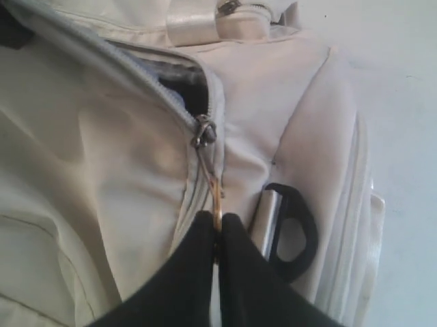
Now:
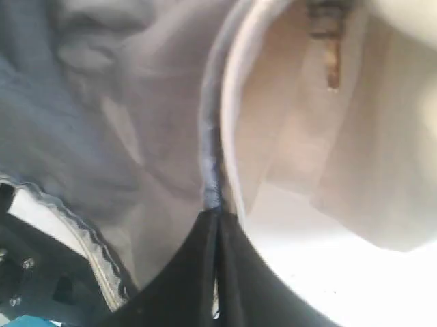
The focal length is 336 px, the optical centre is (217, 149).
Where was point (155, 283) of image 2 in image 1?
on the gripper
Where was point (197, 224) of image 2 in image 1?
on the gripper
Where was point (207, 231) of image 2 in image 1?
on the gripper
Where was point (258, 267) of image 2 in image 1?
on the gripper
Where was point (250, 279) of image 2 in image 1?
on the gripper
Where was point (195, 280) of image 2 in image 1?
on the gripper
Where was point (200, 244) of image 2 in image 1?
on the gripper
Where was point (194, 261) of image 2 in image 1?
on the gripper
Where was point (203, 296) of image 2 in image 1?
on the gripper
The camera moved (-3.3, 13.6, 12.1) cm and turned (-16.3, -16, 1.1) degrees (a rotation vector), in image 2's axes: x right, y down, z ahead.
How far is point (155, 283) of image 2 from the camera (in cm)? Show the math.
In image 1: it moves with the camera, so can't triangulate
Depth by eye ~ 7.3 cm
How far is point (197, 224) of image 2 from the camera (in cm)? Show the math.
In image 1: it moves with the camera, so can't triangulate
Depth by eye ~ 10.4 cm
